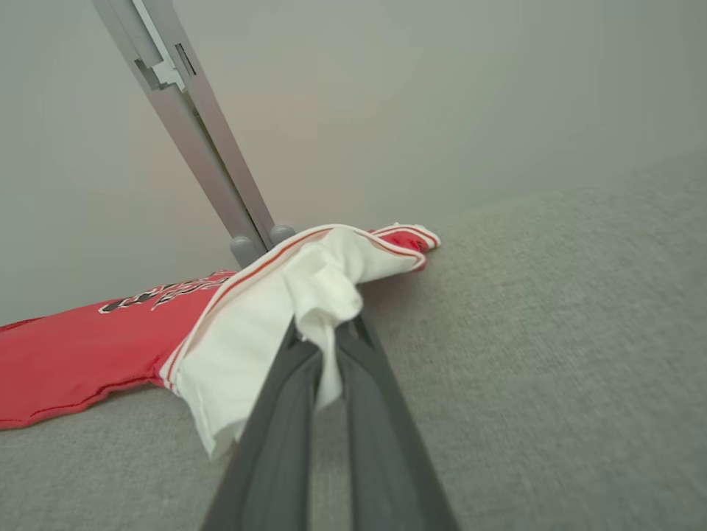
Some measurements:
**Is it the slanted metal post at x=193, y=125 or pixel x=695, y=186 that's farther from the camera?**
The slanted metal post at x=193, y=125

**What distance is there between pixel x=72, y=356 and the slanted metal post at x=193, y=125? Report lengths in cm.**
Approximately 34.4 centimetres

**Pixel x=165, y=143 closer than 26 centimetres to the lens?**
No

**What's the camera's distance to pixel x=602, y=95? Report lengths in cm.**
Approximately 46.4 centimetres

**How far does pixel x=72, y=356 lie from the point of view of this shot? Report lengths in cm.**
Approximately 20.8 centimetres

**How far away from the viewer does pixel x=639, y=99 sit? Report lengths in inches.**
Approximately 18.5 inches

